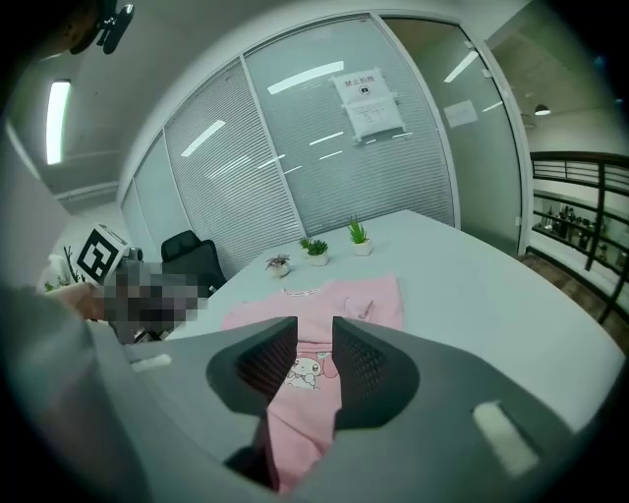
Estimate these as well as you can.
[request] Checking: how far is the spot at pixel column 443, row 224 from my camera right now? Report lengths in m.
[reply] Somewhere near 0.439 m.
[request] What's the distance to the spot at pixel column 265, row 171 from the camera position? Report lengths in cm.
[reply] The spot at pixel column 265, row 171 sits about 94.2 cm away.
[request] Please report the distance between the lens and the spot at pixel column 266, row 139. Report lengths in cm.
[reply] I'd estimate 86.0 cm.
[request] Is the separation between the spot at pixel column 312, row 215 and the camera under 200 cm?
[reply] yes
